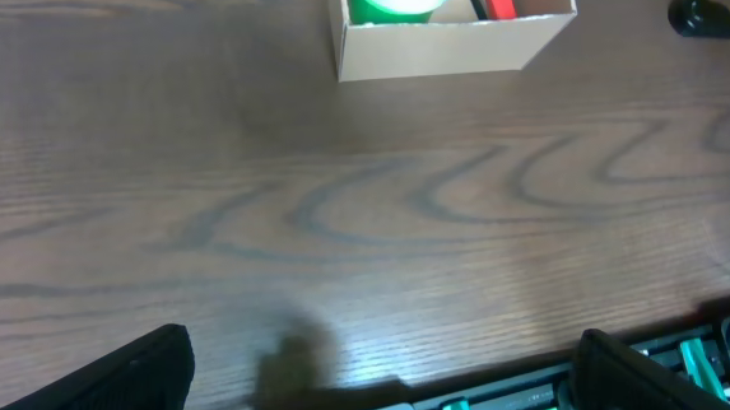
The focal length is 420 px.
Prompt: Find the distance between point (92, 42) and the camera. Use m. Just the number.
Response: 0.379

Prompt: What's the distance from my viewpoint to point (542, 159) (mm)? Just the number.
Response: 407

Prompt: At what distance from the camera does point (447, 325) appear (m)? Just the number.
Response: 0.372

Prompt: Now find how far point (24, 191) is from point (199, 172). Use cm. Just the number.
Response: 14.0

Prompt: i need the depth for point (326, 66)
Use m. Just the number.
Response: 0.399

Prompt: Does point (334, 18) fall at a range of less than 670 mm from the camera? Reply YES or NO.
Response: YES

